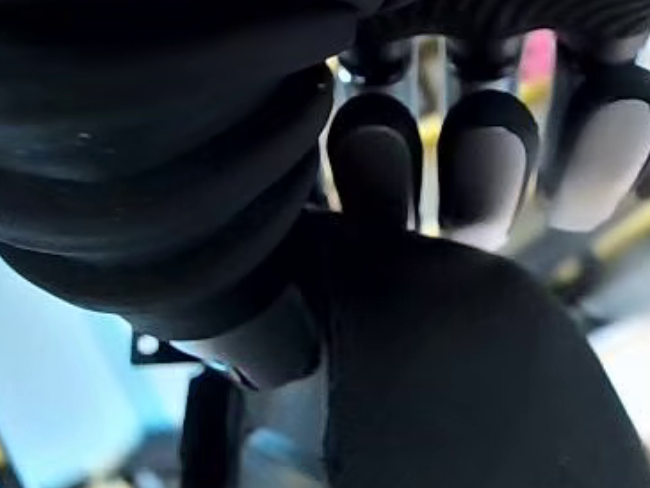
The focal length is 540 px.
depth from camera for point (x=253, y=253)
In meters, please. 0.072 meters.
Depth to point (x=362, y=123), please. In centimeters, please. 10.2 centimeters.
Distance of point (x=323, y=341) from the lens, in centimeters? 10.0 centimeters.
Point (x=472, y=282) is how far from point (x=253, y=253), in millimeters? 34 millimeters.
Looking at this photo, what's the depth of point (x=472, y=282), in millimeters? 81 millimeters.
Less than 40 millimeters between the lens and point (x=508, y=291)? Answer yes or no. No.
